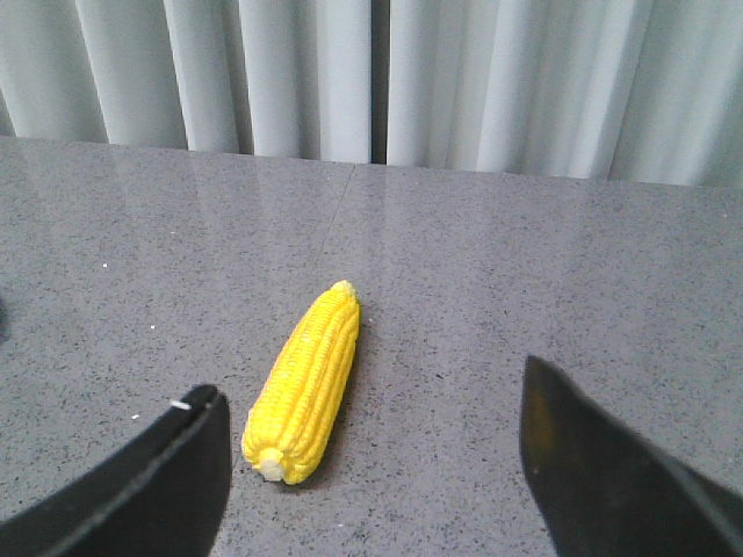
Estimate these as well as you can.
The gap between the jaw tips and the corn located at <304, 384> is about twenty-four centimetres.
